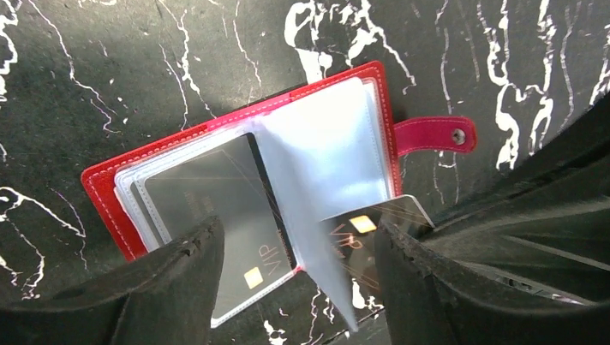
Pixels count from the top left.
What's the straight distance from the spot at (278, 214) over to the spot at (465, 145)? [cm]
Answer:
It's about 11.2 cm.
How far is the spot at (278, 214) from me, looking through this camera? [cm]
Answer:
Roughly 19.5 cm from the viewpoint.
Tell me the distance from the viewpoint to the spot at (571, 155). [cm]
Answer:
It's 12.7 cm away.
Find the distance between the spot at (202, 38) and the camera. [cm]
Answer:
16.3 cm or so.
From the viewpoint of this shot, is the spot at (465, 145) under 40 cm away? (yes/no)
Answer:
Yes
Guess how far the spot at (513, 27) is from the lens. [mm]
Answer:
Close to 248 mm.
